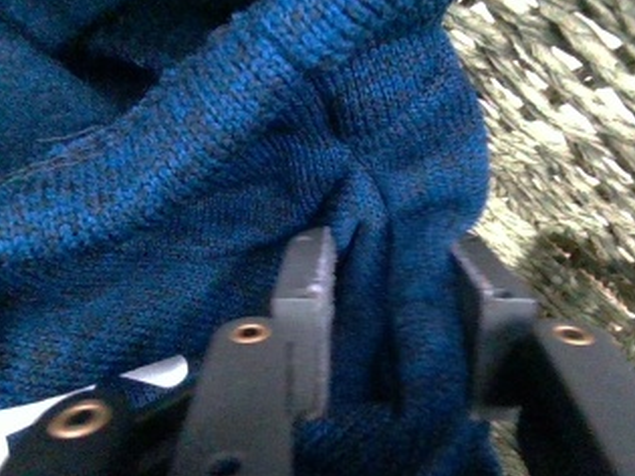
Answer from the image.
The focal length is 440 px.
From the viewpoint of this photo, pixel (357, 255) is 3.8 inches away.
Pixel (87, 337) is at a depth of 3.5 inches.
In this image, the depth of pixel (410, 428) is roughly 3.1 inches.
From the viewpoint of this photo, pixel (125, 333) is 3.6 inches away.
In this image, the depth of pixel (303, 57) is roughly 2.8 inches.
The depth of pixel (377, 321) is 3.7 inches.
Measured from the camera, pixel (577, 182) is 4.0 inches away.
